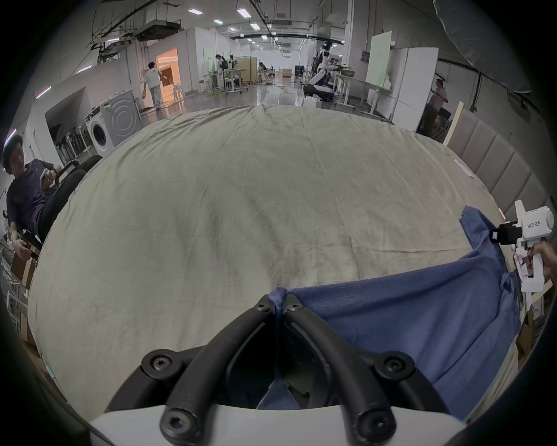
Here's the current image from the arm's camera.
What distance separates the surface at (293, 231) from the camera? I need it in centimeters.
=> From where the picture was taken, the surface at (293, 231) is about 21.2 cm away.
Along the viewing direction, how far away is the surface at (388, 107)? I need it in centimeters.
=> The surface at (388, 107) sits 238.7 cm from the camera.
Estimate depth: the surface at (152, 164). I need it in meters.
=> The surface at (152, 164) appears at a camera distance of 0.331 m.
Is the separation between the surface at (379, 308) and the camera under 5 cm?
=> No
